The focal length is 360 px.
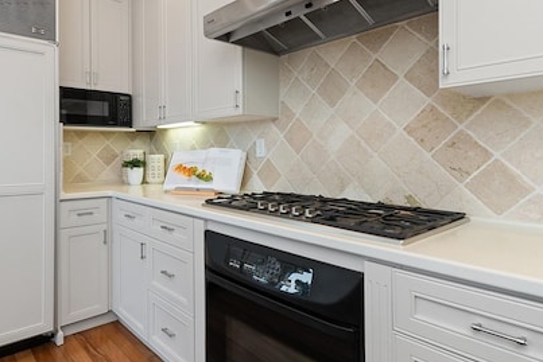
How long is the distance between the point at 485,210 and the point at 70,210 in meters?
2.12

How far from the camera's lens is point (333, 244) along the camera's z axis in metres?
1.17

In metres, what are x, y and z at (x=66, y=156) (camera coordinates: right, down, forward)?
(-1.59, -0.18, 2.59)

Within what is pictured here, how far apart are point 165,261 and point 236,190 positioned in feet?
2.05

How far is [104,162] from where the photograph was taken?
112 inches

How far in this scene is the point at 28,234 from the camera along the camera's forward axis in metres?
1.91

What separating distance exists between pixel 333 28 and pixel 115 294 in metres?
2.06

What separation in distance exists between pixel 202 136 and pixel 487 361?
205cm

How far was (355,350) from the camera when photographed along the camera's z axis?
3.85 ft

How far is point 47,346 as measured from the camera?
6.82 feet

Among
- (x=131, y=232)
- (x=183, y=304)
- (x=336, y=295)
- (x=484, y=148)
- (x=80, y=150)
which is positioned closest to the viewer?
(x=336, y=295)

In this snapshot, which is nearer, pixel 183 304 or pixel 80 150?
pixel 183 304

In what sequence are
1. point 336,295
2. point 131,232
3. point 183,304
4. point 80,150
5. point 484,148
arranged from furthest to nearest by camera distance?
1. point 80,150
2. point 131,232
3. point 183,304
4. point 484,148
5. point 336,295

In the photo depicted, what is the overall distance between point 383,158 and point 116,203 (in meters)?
1.61

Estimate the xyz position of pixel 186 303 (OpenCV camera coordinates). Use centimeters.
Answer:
(-42, 58, 176)

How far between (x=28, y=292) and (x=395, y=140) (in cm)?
210

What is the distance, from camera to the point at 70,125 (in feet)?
7.68

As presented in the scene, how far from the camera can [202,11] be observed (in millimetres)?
2049

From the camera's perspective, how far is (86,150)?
8.89 ft

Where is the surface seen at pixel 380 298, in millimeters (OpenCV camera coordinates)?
(293, 322, 1117)

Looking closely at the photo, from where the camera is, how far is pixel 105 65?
2.55m

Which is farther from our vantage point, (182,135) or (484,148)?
(182,135)

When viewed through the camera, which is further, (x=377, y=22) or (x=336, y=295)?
(x=377, y=22)
